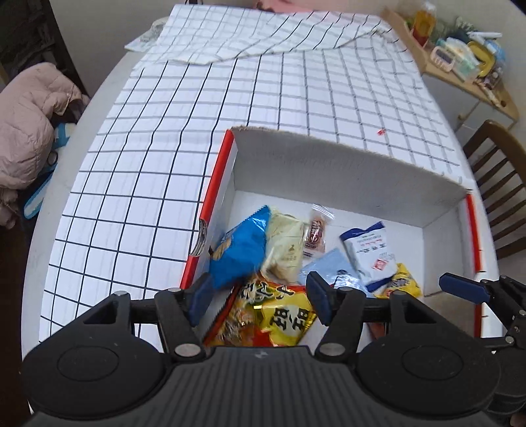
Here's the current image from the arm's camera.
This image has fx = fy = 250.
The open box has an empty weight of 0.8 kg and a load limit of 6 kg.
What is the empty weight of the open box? The open box has an empty weight of 0.8 kg.
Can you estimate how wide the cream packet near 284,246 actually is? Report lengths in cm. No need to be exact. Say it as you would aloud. Four centimetres.
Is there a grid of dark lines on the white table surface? Yes, there is.
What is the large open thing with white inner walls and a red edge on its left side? It is an open box with several packets inside.
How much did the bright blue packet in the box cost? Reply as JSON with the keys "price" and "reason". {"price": null, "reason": "The photo doesn't show what the packet cost."}
